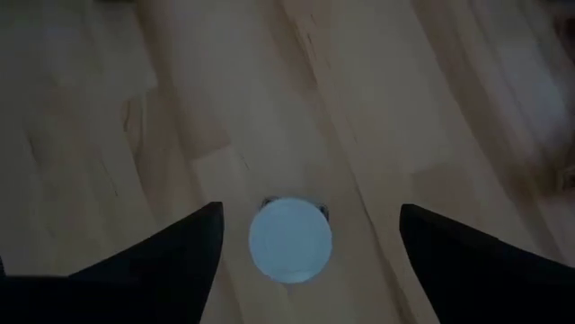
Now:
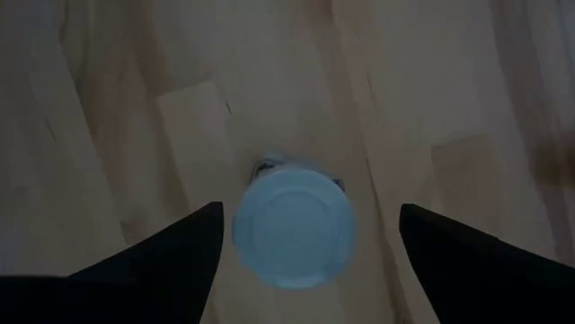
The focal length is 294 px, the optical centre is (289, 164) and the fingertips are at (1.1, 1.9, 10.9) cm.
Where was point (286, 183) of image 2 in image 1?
[279, 205]
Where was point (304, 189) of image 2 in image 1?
[292, 209]
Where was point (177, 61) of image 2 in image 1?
[206, 133]
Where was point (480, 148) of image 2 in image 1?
[452, 172]
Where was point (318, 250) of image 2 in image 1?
[306, 251]
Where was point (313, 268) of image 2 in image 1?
[304, 264]
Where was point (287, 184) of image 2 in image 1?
[280, 206]
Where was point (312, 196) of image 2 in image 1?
[298, 213]
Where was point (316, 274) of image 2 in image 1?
[307, 268]
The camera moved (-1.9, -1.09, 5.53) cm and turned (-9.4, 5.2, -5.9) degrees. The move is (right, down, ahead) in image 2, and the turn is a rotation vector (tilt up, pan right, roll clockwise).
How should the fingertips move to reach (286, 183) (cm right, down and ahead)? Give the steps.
In image 1: (279, 205)
Lens distortion: small
Without the rotation = (279, 205) rotated by (9.4, -5.2, 5.9) degrees = (251, 154)
Disparity in x = 251 - 286 = -35 px
Pixels from centre = 251 - 289 = -38 px
Depth = (focal length × move right - pixels from centre × move ahead) / disparity = (294 × (-1.9) - (-38) × 5.53) / (-35) = (-558.6 - (-210.14)) / (-35) = -348.46 / (-35) = 10.0 cm
Right of the camera = (x - centre x) × depth / focal length = (286 - 289) × 10.0 / 294 = -0.1 cm
Down from the camera = (y - centre y) × depth / focal length = (183 - 164) × 10.0 / 294 = 0.6 cm
Offset = (right, down, depth) - fingertips = (-0.1, 0.6, 10.0) - (1.1, 1.9, 10.9) = (-1.2, -1.3, -0.9) cm
Would closing now pinch that exact spot? maybe
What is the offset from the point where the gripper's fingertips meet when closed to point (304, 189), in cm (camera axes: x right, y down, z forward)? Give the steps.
In image 1: (292, 209)
Lens distortion: small
Without the rotation = (292, 209) rotated by (9.4, -5.2, 5.9) degrees = (263, 159)
Disparity in x = 263 - 304 = -41 px
Pixels from centre = 263 - 289 = -26 px
Depth = (focal length × move right - pixels from centre × move ahead) / disparity = (294 × (-1.9) - (-26) × 5.53) / (-41) = (-558.6 - (-143.78)) / (-41) = -414.82 / (-41) = 10.1 cm
Right of the camera = (x - centre x) × depth / focal length = (304 - 289) × 10.1 / 294 = 0.5 cm
Down from the camera = (y - centre y) × depth / focal length = (189 - 164) × 10.1 / 294 = 0.9 cm
Offset = (right, down, depth) - fingertips = (0.5, 0.9, 10.1) - (1.1, 1.9, 10.9) = (-0.6, -1.0, -0.8) cm
Would closing now pinch that exact spot? maybe
